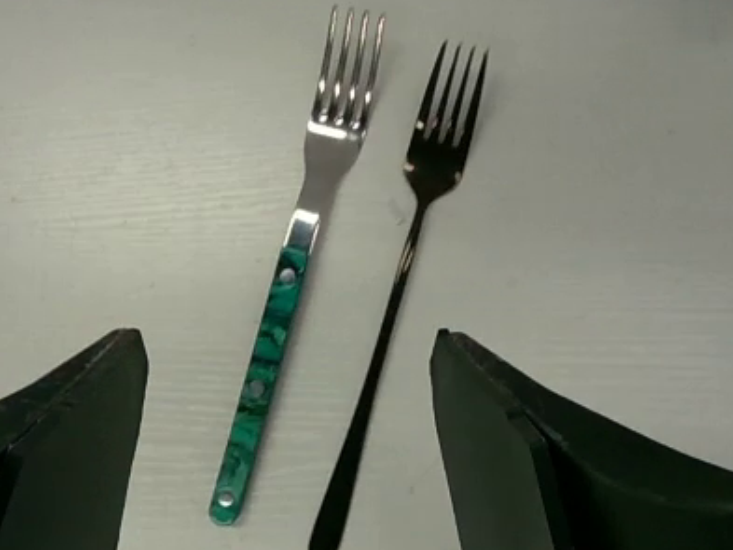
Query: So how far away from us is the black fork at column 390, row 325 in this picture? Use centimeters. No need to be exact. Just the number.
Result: 30
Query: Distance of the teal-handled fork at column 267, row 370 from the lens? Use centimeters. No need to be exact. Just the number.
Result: 29
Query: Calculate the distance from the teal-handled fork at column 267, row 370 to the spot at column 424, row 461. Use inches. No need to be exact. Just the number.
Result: 3
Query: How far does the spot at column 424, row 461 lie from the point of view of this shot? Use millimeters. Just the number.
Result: 293
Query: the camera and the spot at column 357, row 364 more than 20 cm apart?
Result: Yes
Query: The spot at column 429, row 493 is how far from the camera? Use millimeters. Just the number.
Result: 292
